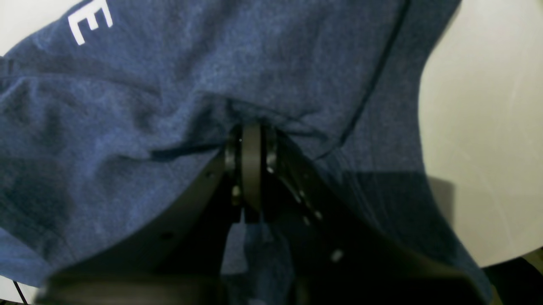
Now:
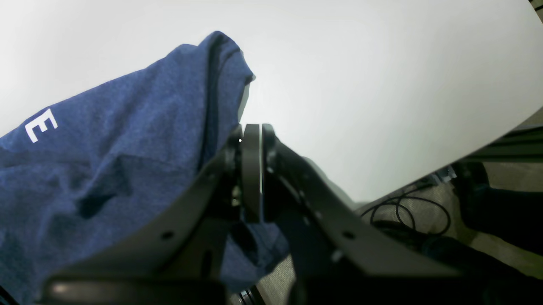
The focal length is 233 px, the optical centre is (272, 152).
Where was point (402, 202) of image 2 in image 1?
hidden
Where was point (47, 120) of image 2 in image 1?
[99, 12]
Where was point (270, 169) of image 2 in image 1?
on the gripper
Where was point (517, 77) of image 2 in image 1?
out of view
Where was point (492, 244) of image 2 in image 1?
out of view
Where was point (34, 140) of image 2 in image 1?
[81, 41]
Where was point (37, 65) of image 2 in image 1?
out of view
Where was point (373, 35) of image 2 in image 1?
out of view
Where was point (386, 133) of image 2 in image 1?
out of view
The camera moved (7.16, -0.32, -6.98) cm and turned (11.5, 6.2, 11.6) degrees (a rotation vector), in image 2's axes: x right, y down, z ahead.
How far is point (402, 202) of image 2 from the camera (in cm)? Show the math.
In image 1: hidden, so can't triangulate
Depth by eye: about 81.4 cm
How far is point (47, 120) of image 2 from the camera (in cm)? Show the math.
In image 1: (99, 12)
Lens distortion: small
With the camera's turn undone = (99, 12) rotated by (-11.5, -6.2, -11.6) degrees = (52, 98)
Shift in y = 98 - 120 = -22 px
Pixels from centre = 98 - 152 = -54 px
Depth = (focal length * move down - pixels from centre * move ahead) / shift = (233 * (-0.32) - (-54) * (-6.98)) / (-22) = (-74.56 - 376.92) / (-22) = -451.48 / (-22) = 20.5 cm
